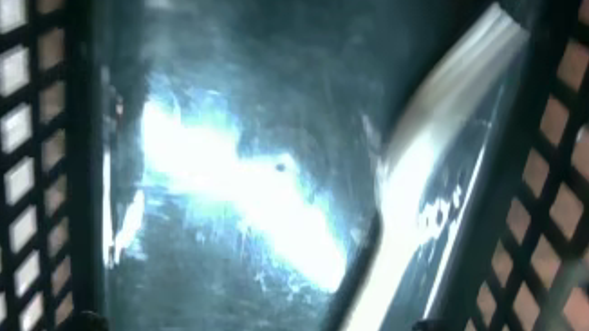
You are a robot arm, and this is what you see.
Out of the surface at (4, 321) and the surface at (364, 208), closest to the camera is the surface at (4, 321).
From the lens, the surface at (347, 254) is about 16.6 cm away.
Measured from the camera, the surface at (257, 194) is 15.8 cm away.
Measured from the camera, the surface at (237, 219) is 16.2 cm away.
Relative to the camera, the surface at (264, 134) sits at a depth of 15.0 cm.
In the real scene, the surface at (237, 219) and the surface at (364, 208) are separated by 3.5 cm, point to point.
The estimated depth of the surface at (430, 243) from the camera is 16.3 cm.
